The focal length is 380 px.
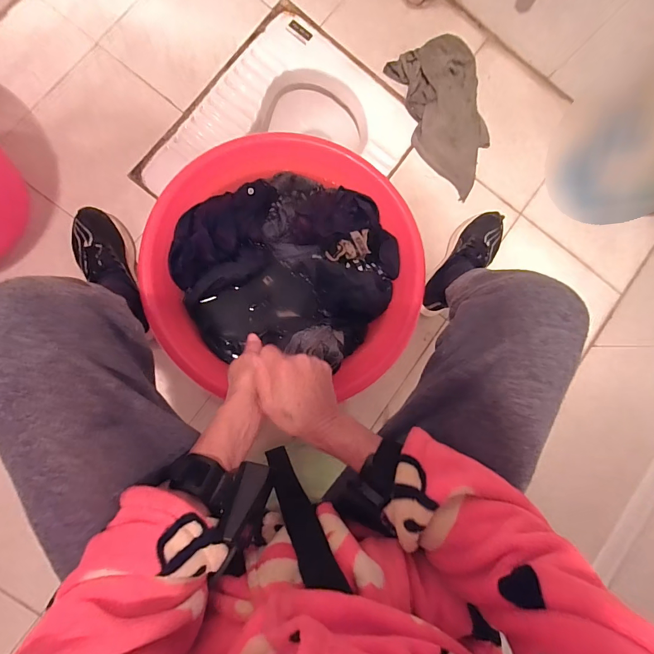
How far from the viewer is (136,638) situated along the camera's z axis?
0.255 meters

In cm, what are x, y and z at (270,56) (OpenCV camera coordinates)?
(-12.5, -59.7, 84.0)

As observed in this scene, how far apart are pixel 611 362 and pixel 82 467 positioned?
37.80 inches

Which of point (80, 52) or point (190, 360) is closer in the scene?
point (190, 360)

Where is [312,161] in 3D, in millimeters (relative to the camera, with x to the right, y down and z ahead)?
(-27, -302, 695)

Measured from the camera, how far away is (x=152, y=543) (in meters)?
0.291

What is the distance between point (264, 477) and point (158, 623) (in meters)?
0.127

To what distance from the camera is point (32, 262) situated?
0.718 m

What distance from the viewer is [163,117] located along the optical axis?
2.609 feet

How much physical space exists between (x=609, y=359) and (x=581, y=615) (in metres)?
0.751

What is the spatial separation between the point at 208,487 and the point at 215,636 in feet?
0.364

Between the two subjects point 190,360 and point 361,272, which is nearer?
point 190,360

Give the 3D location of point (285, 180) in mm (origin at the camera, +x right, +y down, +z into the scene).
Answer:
(-79, -278, 722)

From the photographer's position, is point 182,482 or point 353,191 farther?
point 353,191

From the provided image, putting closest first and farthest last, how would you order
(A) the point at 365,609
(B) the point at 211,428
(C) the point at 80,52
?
(A) the point at 365,609
(B) the point at 211,428
(C) the point at 80,52

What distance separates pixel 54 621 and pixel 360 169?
69.7 cm

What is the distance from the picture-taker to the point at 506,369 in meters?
0.358

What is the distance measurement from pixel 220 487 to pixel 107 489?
0.093 meters

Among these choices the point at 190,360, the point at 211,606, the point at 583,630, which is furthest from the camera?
the point at 190,360

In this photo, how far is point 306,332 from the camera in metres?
0.667

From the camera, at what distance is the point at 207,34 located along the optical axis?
2.670 feet

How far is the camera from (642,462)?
626 mm

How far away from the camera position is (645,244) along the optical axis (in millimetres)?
923
